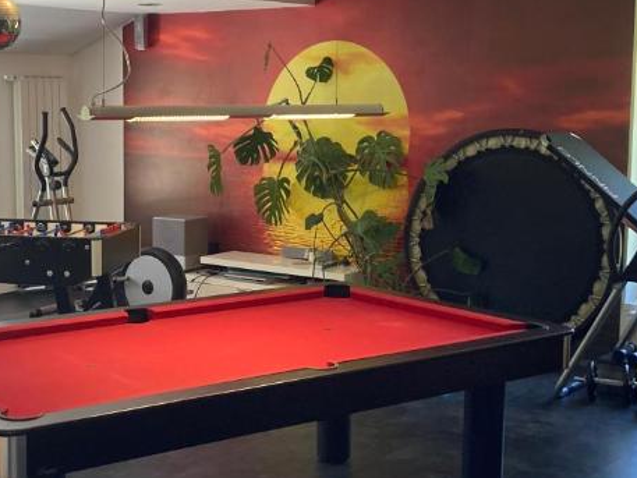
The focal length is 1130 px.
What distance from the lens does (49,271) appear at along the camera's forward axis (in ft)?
21.6

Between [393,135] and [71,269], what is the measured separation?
2479 millimetres

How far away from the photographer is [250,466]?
5251 millimetres

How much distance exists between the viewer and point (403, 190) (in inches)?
311

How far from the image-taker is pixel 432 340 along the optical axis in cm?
443

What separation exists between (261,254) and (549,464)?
3.71 m

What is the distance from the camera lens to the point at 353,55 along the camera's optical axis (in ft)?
26.4

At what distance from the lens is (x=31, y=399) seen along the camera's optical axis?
3.40 metres

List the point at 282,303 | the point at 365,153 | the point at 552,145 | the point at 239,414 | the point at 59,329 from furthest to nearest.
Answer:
the point at 365,153, the point at 552,145, the point at 282,303, the point at 59,329, the point at 239,414

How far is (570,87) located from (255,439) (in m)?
3.09

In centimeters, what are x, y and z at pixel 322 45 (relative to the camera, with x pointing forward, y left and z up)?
(819, -2, 140)

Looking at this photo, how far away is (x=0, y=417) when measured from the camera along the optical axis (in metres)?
3.11

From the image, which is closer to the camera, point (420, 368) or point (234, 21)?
point (420, 368)

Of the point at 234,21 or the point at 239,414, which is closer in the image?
the point at 239,414

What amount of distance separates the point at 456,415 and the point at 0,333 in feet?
9.34

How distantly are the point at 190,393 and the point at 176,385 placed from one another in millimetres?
203

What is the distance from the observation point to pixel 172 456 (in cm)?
535

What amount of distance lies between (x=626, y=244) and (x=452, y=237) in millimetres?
1123

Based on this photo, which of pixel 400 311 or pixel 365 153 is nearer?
pixel 400 311

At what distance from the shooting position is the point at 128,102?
9116mm

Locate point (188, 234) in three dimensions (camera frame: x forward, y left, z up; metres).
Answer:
(8.60, 1.00, 0.03)

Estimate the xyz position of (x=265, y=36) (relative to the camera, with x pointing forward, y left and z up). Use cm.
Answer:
(853, 41, 153)

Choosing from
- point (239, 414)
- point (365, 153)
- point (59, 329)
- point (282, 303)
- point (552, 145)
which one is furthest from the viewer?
point (365, 153)
